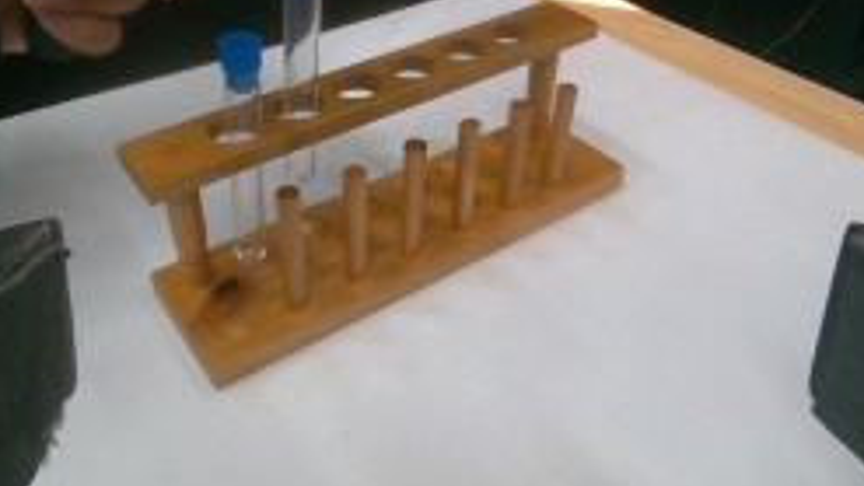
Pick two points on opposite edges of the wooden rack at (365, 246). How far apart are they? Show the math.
Real span ~ 20.5 cm
Opposite edges: (160, 269), (569, 125)
Apparent span = sqrt((569 - 160)**2 + (269 - 125)**2) = 434 px
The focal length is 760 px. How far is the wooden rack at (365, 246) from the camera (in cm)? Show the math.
Depth = focal length * real span / apparent span = 760 * 20.5 / 434 = 35.9 cm
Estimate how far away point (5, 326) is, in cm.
7.4
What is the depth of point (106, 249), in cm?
38.2
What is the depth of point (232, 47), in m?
0.277
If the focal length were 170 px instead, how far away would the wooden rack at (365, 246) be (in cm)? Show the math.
Depth = focal length * real span / apparent span = 170 * 20.5 / 434 = 8.0 cm
